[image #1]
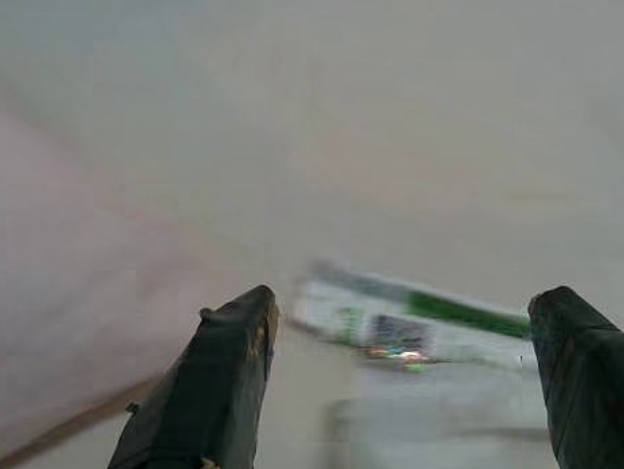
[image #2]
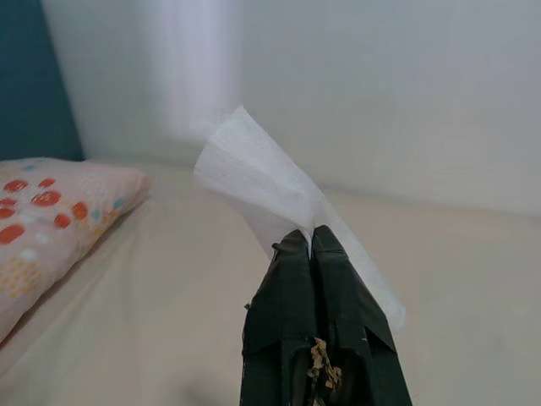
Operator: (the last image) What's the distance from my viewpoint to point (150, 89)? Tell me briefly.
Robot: 91.3 cm or so.
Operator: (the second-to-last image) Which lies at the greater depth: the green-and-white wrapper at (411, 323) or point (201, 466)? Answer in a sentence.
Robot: The green-and-white wrapper at (411, 323) is the more distant one.
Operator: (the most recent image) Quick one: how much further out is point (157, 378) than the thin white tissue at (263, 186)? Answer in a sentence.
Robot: It's 33.1 cm deeper.
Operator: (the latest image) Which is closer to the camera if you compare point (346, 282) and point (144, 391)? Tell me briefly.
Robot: Looks like point (346, 282).
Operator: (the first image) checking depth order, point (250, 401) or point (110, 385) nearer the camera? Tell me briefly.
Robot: Point (250, 401), it seems.
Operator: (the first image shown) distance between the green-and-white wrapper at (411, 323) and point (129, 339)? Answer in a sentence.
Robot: My estimate is 11.3 cm.
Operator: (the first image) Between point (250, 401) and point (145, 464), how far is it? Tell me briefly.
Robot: roughly 2.1 cm
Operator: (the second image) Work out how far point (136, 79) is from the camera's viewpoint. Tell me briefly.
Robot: Around 91.0 cm.
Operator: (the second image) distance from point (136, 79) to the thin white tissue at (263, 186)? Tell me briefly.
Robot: Around 92.7 cm.
